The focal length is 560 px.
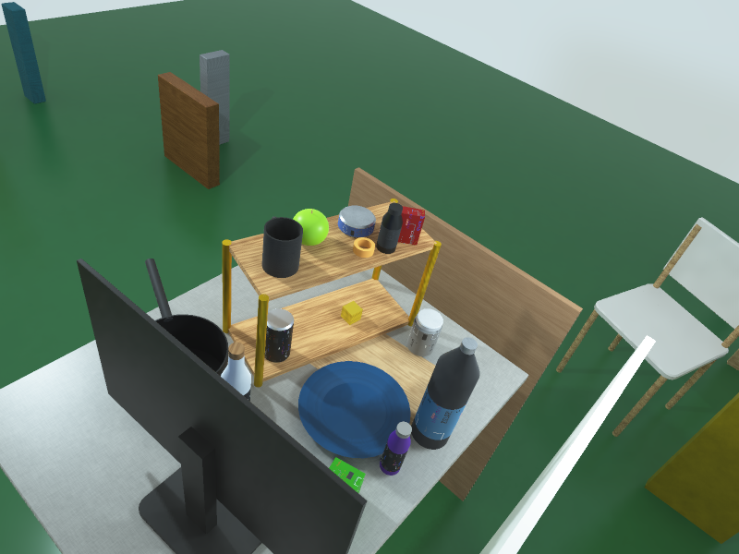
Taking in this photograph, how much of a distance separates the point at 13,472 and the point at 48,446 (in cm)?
7.0

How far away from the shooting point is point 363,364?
1356 mm

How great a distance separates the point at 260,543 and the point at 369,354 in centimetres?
52.1

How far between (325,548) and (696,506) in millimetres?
2046

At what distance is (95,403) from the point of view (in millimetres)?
1180

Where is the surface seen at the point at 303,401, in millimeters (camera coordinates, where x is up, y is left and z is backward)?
(-277, 147, -1253)

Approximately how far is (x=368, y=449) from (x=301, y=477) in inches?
19.72

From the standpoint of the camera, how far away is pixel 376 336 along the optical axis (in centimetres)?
144.8

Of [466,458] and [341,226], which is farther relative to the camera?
[466,458]

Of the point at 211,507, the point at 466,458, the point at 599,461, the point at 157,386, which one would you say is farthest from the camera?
the point at 599,461

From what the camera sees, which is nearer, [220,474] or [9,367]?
[220,474]

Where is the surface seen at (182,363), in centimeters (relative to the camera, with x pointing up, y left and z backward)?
(-12.0, 26.0, -78.0)

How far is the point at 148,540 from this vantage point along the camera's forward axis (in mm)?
1003

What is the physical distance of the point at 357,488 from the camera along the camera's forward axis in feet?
3.474

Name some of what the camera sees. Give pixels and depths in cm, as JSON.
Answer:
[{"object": "mug", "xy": [282, 252], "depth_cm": 109.7}, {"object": "jar", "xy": [425, 332], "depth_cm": 136.4}, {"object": "bottle", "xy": [446, 395], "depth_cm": 110.8}]

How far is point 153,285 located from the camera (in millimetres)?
1277

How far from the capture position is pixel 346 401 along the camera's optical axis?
128.6cm

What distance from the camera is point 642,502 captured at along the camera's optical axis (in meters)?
2.294
